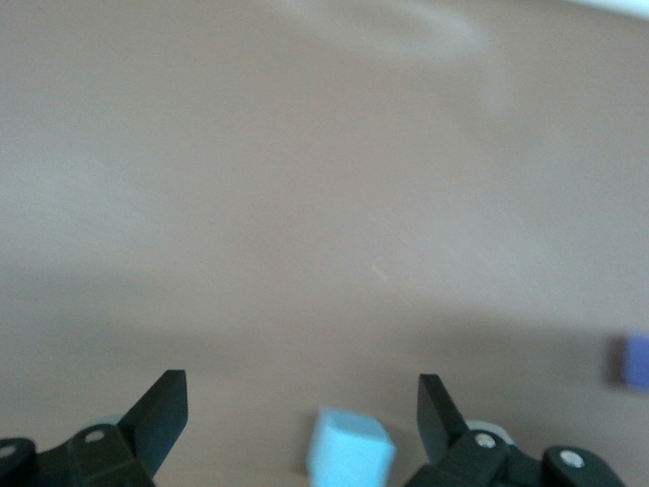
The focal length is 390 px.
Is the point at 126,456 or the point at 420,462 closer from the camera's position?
the point at 126,456

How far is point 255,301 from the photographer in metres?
0.408

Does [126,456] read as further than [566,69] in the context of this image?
No

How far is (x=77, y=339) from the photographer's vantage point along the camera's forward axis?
1.282 ft

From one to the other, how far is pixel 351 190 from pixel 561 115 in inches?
10.15

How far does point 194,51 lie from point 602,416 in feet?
1.957

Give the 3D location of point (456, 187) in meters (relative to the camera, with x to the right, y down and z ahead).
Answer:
(0.141, -0.066, 0.430)

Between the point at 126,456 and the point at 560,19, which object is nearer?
the point at 126,456

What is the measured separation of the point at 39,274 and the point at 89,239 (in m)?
0.059

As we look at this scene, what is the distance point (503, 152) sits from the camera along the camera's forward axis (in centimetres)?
43.6

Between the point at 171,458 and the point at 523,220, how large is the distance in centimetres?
44.8

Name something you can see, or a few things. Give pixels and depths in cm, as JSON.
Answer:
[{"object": "blue block", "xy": [350, 458], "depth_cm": 37.1}]

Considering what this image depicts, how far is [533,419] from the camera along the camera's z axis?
0.425m

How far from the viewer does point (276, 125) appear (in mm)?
418

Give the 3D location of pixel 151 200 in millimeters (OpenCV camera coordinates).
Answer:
(-182, -49, 404)

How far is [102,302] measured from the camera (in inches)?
15.54

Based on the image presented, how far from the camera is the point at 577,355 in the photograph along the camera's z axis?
43.2 centimetres

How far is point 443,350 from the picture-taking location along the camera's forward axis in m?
0.420
